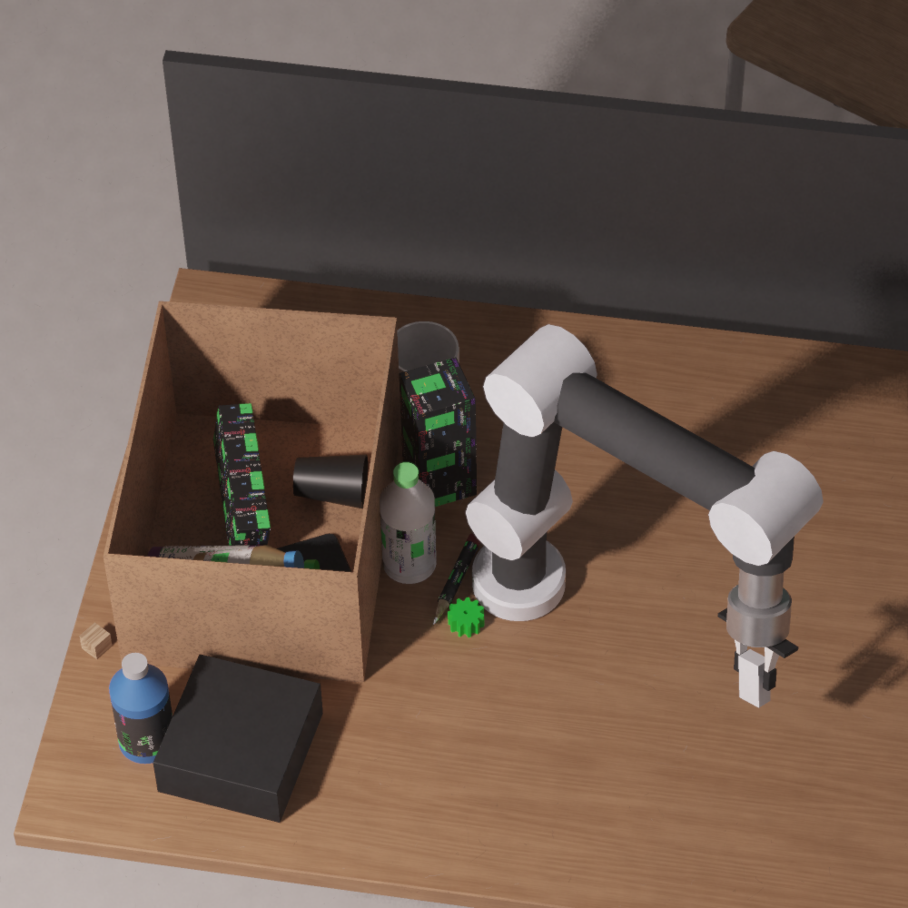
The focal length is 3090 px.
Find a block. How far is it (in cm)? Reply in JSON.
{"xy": [752, 678], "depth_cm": 359.4}
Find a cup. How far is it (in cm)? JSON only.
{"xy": [332, 478], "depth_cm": 388.7}
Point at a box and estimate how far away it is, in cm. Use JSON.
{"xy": [439, 429], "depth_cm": 381.6}
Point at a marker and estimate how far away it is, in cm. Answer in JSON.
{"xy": [457, 575], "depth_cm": 384.8}
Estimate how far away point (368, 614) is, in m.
3.76
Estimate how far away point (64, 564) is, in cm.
493.2
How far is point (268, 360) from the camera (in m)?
3.93
